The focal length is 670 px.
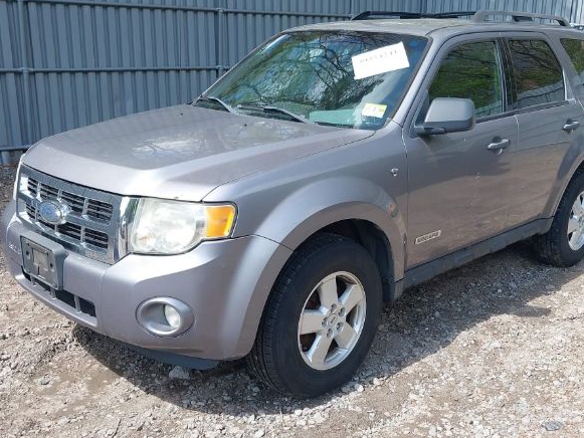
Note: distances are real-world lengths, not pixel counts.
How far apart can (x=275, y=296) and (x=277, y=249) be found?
0.79 feet

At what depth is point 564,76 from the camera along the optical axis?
4953mm

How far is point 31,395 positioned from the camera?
3.52m

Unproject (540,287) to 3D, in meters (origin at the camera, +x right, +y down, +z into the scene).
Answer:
(1.86, 0.52, 4.96)

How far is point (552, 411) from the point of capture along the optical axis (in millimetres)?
3344

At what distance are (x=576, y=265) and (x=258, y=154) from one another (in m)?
3.46

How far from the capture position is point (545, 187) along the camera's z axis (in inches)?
188

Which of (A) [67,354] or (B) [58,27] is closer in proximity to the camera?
(A) [67,354]

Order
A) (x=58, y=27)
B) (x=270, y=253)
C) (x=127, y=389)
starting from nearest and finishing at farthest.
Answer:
1. (x=270, y=253)
2. (x=127, y=389)
3. (x=58, y=27)

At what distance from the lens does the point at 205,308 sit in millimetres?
2912

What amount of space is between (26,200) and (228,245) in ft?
4.27

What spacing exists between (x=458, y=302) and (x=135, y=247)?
8.36ft

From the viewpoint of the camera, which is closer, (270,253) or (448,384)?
(270,253)

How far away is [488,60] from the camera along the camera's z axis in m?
4.30

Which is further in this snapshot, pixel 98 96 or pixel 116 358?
pixel 98 96

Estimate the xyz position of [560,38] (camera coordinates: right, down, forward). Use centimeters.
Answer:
(207, -140, 505)

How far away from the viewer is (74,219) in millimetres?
3190

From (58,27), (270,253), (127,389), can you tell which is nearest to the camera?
(270,253)

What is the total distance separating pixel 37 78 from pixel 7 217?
17.4 ft

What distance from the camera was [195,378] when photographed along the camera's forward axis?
11.9ft

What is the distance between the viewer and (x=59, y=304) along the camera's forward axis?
332 cm

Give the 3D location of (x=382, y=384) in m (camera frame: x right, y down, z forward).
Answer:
(0.48, 0.88, 3.60)

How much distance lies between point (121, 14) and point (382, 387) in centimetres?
714
